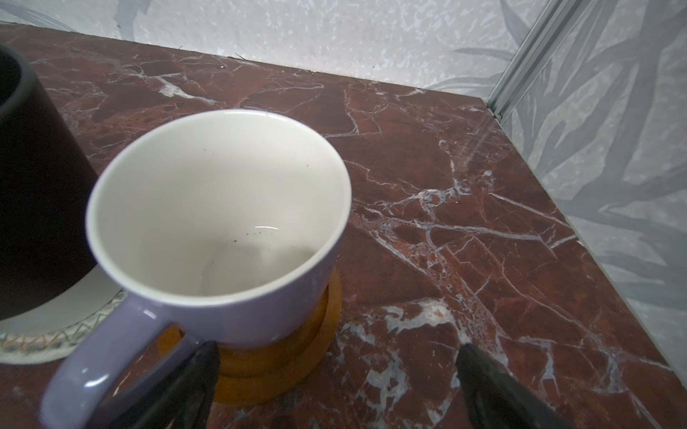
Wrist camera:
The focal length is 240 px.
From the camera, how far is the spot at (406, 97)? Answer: About 35.8 cm
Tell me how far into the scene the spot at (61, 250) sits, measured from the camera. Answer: About 10.2 cm
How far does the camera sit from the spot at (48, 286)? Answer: About 10.6 cm
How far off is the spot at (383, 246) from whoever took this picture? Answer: About 19.9 cm
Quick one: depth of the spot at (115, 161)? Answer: About 8.0 cm
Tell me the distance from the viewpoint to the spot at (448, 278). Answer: About 19.2 cm
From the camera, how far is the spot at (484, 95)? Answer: About 43.7 cm
